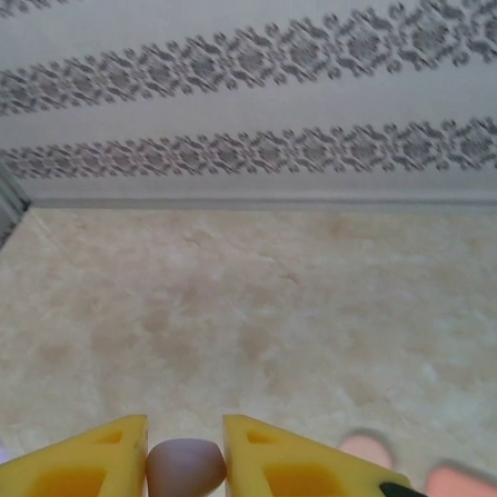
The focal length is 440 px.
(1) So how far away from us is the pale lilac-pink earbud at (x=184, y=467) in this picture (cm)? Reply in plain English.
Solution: Along the camera's viewing axis, the pale lilac-pink earbud at (x=184, y=467) is 8.7 cm out.
